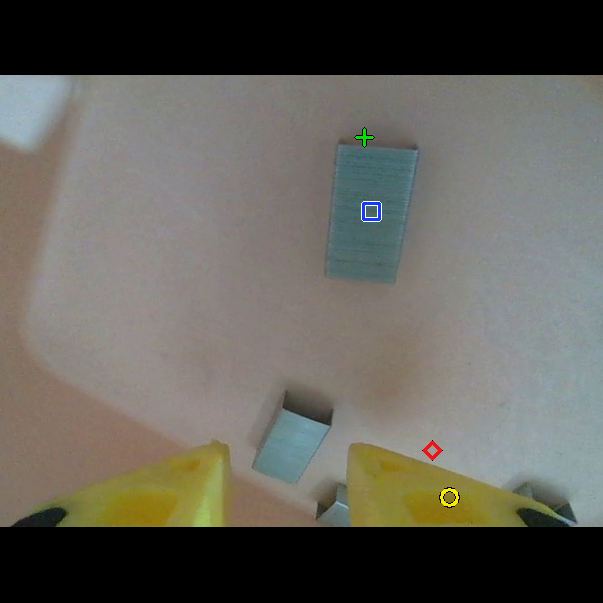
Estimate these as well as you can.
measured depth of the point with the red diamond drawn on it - 103 mm
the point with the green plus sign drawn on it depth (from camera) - 69 mm
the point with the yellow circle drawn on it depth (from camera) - 70 mm
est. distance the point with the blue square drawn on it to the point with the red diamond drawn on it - 64 mm
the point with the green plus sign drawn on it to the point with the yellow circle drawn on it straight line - 61 mm
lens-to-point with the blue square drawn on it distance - 70 mm
